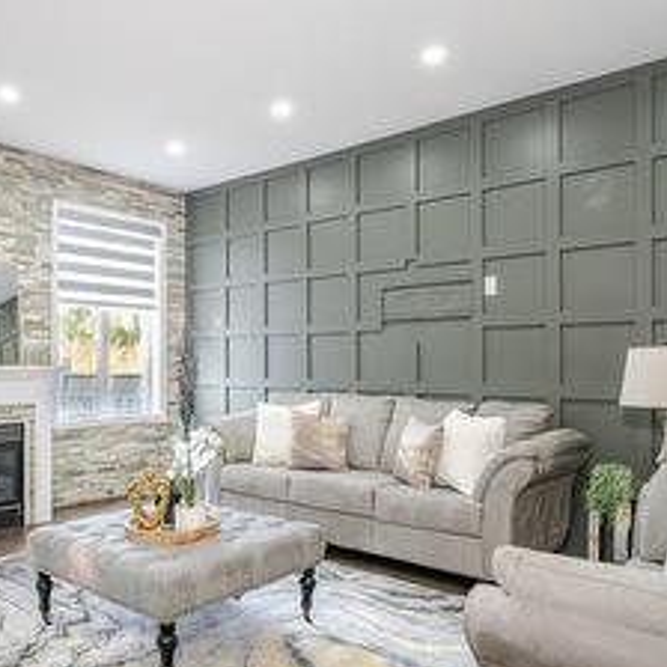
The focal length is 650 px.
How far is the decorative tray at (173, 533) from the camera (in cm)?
272.9
